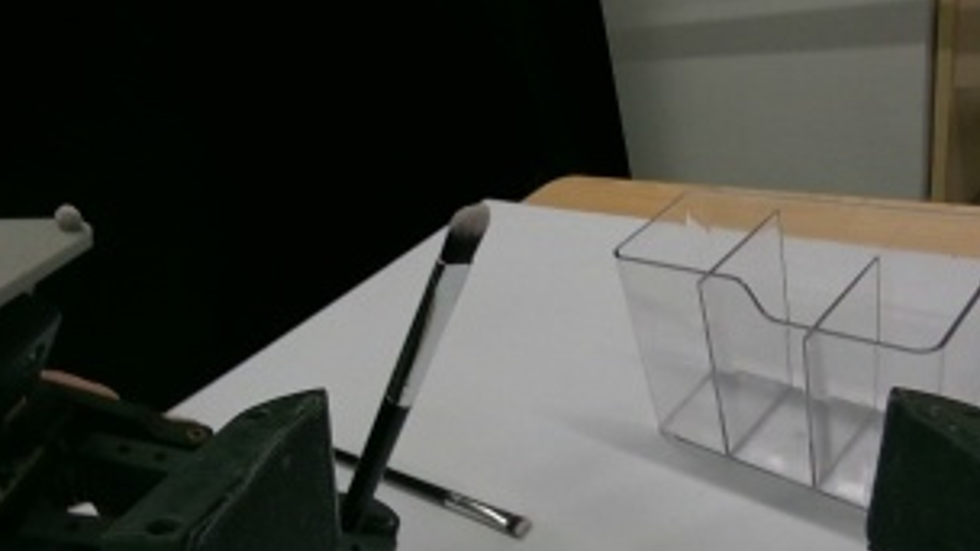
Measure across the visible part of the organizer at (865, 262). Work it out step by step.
Actual size ≈ 11.7 cm
Edges: (791, 479), (813, 197)
Size in the image = √((813 - 791)² + (479 - 197)²) = 283 px
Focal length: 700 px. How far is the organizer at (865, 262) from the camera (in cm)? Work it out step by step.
Distance from the camera = focal length × actual size / size in the image = 700 × 11.7 / 283 = 28.9 cm
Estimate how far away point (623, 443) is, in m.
0.349
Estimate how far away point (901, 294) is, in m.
0.274
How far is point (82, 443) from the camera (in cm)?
19.5
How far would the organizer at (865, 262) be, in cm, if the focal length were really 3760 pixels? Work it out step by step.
Distance from the camera = focal length × actual size / size in the image = 3760 × 11.7 / 283 = 155.4 cm
